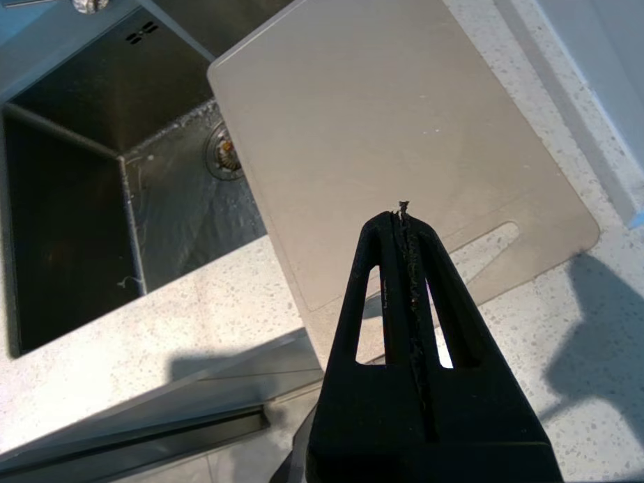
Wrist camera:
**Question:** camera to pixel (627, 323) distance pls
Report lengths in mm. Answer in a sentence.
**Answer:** Pixel (627, 323) appears at a camera distance of 300 mm.

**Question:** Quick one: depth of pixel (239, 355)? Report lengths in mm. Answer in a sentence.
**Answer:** The camera sees pixel (239, 355) at a depth of 449 mm.

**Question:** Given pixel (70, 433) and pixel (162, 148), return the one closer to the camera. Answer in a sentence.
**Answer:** The nearer to the camera, of pixel (70, 433) and pixel (162, 148), is pixel (70, 433).

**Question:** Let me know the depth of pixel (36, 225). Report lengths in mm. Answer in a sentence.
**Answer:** The camera is separated from pixel (36, 225) by 709 mm.

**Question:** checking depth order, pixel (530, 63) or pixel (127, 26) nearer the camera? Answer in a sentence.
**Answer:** Between pixel (530, 63) and pixel (127, 26), the one more in the foreground is pixel (530, 63).

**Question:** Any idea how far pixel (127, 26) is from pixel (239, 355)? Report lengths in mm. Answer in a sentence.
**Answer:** Measured in 3D, the distance from pixel (127, 26) to pixel (239, 355) is 520 mm.

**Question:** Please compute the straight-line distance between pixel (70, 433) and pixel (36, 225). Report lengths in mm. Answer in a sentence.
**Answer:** Measured point to point, pixel (70, 433) and pixel (36, 225) are 324 mm apart.

